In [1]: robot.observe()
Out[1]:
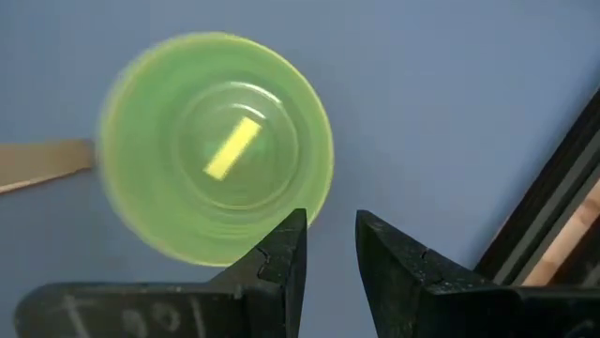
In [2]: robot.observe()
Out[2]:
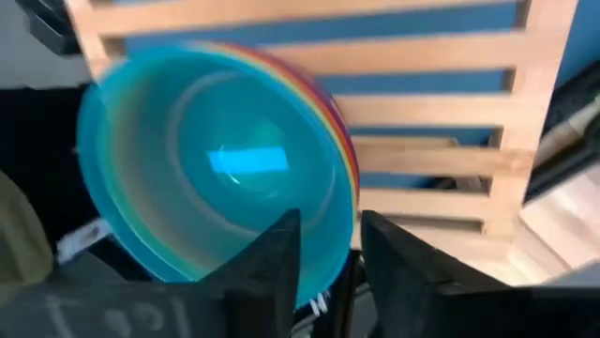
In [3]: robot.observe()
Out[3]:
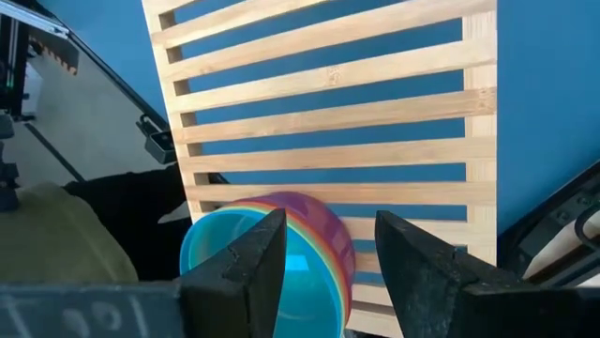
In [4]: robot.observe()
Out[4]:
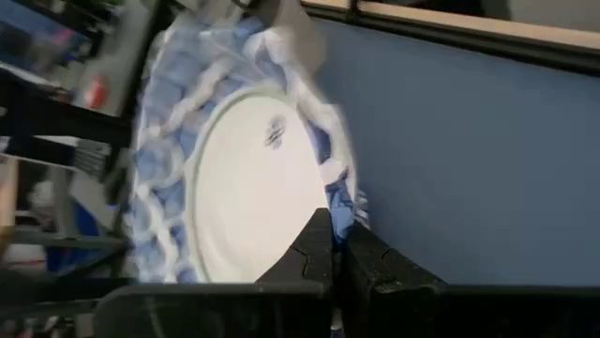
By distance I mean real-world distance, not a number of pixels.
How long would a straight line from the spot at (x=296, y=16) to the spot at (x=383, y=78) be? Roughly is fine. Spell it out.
seven inches

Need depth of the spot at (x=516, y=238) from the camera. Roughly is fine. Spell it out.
thirteen inches

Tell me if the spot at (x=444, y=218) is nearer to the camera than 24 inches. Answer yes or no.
yes

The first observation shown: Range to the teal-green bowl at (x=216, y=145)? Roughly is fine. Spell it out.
seven inches

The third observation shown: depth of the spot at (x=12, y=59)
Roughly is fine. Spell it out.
twenty-five inches

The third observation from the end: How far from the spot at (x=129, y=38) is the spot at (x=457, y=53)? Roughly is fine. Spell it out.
seven inches

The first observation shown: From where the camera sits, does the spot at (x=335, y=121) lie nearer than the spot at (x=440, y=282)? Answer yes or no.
no

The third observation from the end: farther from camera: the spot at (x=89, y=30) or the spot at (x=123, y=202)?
the spot at (x=89, y=30)

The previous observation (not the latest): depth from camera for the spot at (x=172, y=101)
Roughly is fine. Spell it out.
eleven inches

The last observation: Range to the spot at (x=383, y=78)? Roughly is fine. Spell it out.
nineteen inches

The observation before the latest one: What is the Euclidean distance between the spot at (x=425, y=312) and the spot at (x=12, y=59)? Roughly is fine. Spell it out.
thirty-five inches

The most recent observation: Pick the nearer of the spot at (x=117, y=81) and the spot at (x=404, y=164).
the spot at (x=404, y=164)

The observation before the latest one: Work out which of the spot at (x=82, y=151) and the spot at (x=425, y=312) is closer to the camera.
the spot at (x=425, y=312)

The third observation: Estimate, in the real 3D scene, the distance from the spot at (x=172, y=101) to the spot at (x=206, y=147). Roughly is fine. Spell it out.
two inches

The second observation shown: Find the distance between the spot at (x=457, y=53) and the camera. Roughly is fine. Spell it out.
five inches

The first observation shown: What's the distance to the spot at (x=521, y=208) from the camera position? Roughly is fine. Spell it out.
eight inches

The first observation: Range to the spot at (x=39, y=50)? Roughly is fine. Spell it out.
eight inches

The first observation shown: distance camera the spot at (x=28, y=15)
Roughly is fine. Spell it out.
eight inches

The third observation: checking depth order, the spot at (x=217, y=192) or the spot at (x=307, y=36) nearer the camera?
the spot at (x=307, y=36)

